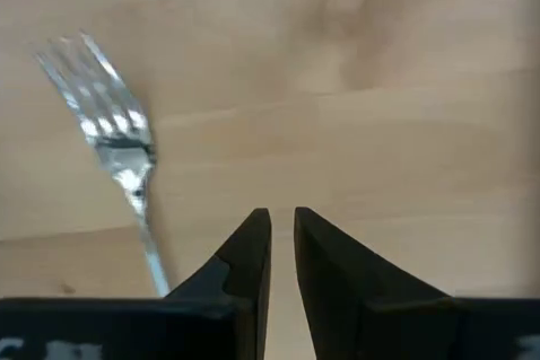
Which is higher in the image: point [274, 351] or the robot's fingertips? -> the robot's fingertips
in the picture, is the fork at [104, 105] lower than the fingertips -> no
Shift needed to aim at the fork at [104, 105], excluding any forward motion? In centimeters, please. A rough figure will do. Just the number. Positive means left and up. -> (7, 2)
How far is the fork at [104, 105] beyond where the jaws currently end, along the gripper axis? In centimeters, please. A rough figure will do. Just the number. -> 7
